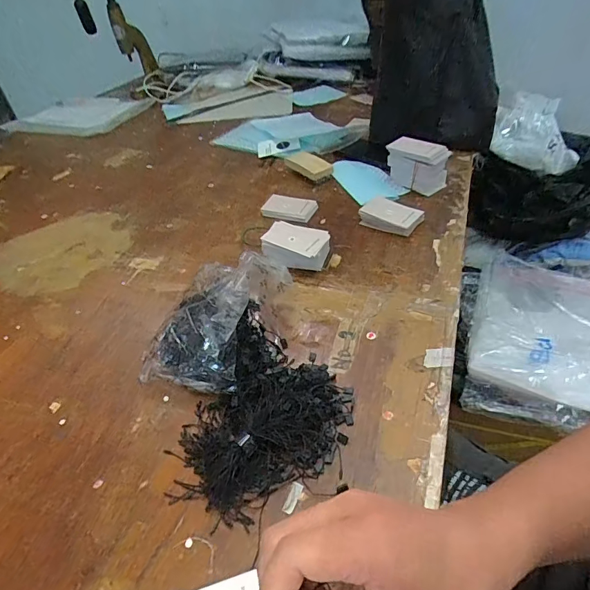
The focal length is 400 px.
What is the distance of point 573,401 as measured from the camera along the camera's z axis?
775mm

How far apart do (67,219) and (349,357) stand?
58.4 cm

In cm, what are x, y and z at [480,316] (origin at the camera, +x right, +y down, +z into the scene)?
(42.3, 5.0, 90.3)

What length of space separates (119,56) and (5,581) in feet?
4.31

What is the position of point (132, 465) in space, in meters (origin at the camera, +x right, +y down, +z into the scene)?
(-0.146, 0.153, 0.355)

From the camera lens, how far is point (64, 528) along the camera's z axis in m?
0.32

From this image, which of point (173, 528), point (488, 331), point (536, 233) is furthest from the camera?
point (536, 233)

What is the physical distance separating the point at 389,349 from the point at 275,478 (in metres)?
0.18

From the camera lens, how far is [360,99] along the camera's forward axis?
1090 millimetres

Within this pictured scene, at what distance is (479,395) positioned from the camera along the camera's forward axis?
80.7cm

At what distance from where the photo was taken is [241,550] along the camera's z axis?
0.29 metres

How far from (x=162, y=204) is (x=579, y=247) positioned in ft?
3.45

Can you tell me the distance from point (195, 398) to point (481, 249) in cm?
106.2

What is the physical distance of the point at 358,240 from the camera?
589 mm

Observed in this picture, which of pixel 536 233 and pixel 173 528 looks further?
pixel 536 233

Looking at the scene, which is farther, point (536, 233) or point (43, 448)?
point (536, 233)

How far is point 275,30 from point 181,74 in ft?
1.08

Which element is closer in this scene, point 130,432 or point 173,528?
point 173,528

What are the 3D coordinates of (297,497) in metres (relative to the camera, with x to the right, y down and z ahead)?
(0.002, 0.164, 0.321)

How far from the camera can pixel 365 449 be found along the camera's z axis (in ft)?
1.13

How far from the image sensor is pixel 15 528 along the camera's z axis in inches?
12.71

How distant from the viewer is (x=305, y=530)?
192mm

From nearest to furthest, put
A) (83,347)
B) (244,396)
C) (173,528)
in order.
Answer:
(173,528) → (244,396) → (83,347)
